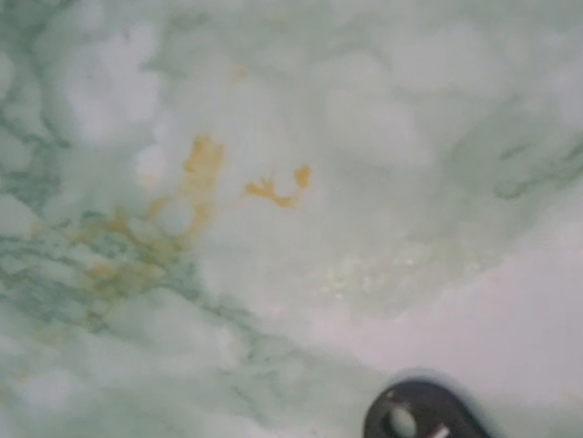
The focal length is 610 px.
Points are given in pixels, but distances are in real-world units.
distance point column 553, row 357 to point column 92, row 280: 3.8 inches
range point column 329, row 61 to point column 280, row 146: 0.6 inches
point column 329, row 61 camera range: 4.1 inches
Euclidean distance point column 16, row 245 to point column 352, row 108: 3.5 inches
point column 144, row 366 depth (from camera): 5.6 inches
